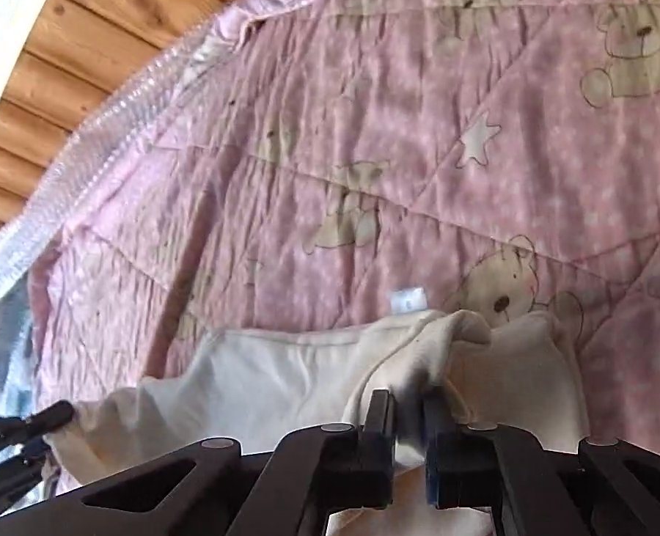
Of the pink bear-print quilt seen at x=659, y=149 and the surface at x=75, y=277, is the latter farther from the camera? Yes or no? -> yes
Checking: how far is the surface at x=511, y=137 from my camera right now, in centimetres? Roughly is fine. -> 22
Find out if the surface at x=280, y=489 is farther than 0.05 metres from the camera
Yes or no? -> yes
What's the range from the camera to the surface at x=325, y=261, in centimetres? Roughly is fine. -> 29
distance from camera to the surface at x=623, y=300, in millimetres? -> 162
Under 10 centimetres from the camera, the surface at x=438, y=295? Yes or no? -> no
